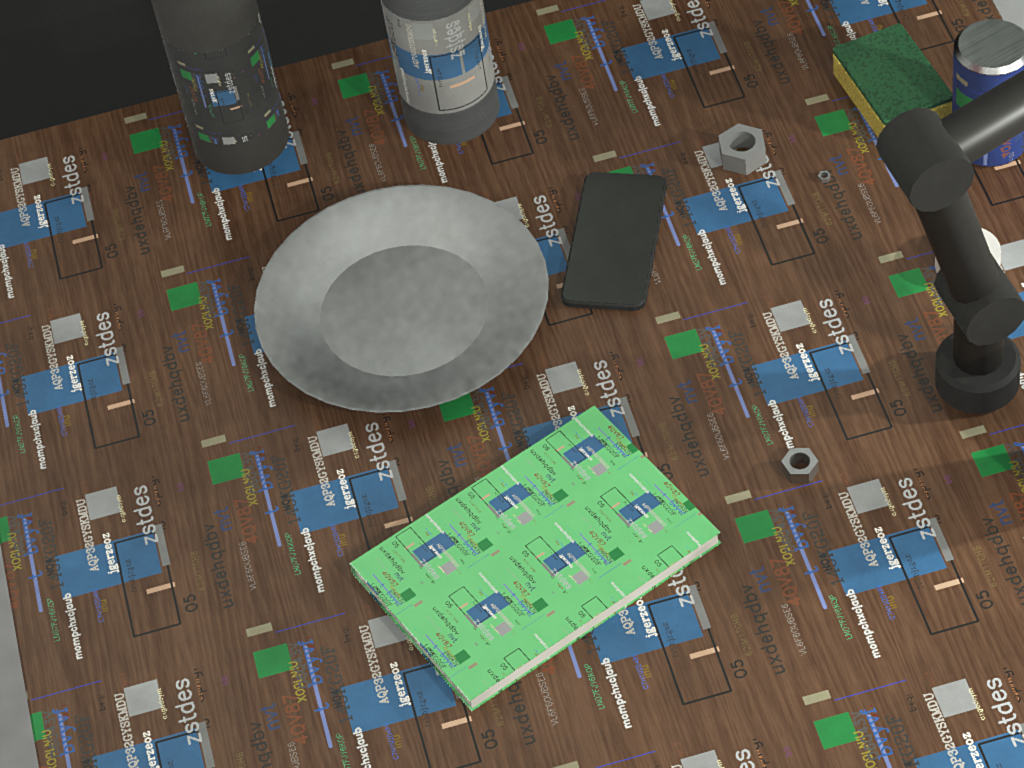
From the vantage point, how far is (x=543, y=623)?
7.086ft

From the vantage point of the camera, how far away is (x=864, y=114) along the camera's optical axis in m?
2.469

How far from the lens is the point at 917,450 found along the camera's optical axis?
2243mm

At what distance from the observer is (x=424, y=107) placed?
8.136 ft

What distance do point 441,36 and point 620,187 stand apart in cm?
20.6

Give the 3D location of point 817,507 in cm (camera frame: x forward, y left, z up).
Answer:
(221.9, -24.4, -9.9)

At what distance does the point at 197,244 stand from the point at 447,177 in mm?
231

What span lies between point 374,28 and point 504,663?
105.1 centimetres

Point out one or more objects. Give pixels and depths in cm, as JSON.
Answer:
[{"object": "book", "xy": [534, 556], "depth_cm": 220.0}, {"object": "phone", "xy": [614, 241], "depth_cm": 240.6}]

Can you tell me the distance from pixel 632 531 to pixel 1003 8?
158.9 cm

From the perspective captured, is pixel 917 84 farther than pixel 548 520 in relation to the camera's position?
Yes

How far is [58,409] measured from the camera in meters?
2.368

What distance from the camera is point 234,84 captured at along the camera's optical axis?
95.73 inches

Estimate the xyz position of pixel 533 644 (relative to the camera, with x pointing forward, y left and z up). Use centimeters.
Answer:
(214.9, -1.7, -20.2)

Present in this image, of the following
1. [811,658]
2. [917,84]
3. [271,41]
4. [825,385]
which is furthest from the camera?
[271,41]

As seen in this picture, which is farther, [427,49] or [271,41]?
[271,41]

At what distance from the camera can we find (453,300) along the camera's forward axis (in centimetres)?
239.0

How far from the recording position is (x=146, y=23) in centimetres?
290.6
